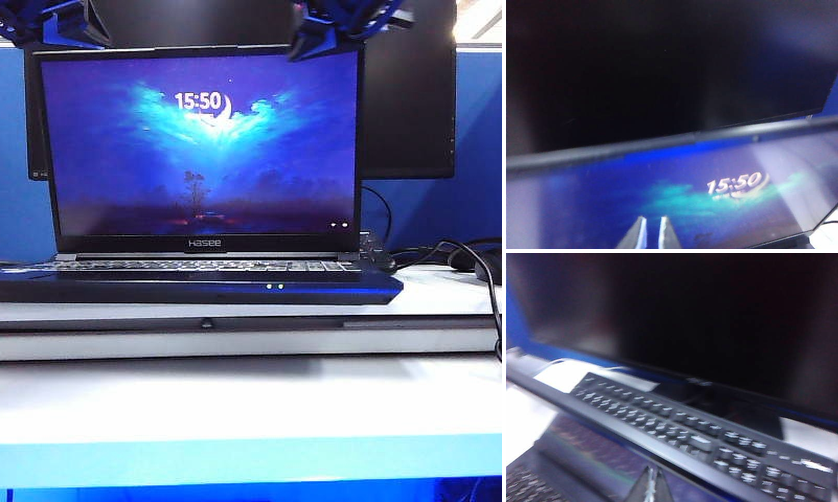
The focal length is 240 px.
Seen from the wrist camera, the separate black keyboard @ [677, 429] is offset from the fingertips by 0.3 inches right.
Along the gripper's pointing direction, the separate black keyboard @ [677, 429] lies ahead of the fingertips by 8.3 inches.
